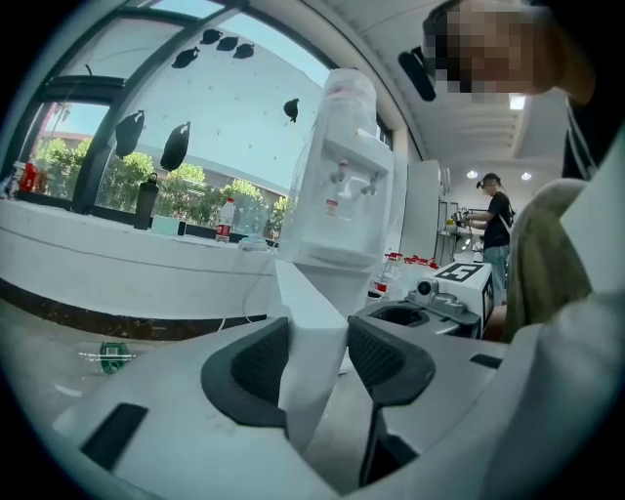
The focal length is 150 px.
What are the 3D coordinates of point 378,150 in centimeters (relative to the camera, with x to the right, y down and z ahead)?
(20.3, -31.7, 41.0)

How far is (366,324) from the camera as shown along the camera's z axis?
8.4cm

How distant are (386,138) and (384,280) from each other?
2.30 m

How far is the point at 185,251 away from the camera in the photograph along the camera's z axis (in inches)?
15.59

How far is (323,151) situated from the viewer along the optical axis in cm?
37.2

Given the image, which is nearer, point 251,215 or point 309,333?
point 309,333

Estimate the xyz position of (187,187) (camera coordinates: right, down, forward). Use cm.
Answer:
(-67.7, -31.8, 60.4)

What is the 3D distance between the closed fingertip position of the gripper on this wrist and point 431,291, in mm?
140

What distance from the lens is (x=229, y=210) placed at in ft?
2.13

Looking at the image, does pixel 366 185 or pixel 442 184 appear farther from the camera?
pixel 442 184

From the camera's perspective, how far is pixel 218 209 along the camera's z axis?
73.2 centimetres

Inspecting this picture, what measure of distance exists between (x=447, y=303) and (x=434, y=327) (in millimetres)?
40

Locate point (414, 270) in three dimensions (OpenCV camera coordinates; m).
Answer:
(0.768, 0.173, 1.021)

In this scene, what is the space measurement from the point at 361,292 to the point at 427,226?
63.25 inches

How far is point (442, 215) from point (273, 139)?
2105 millimetres

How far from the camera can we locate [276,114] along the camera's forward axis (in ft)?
2.72

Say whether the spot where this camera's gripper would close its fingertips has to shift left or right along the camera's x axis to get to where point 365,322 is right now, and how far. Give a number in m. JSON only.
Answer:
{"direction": "right", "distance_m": 0.024}

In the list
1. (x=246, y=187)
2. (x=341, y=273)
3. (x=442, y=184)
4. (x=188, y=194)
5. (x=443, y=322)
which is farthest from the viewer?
(x=442, y=184)

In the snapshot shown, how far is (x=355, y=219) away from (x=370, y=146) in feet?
0.79

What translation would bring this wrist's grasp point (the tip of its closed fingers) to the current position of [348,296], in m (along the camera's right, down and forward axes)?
(0.092, 0.098, 0.331)

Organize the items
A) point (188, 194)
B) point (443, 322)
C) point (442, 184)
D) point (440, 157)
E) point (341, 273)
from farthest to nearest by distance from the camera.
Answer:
point (440, 157) → point (442, 184) → point (188, 194) → point (341, 273) → point (443, 322)

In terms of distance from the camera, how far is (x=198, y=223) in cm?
66.6

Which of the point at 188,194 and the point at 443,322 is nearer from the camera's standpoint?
the point at 443,322

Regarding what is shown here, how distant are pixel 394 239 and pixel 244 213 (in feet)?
5.58

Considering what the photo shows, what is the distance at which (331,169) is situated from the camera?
0.40 m

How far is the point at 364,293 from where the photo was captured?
47.1 cm

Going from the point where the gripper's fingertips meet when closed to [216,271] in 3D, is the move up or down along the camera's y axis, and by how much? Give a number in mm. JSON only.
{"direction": "down", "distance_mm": 34}
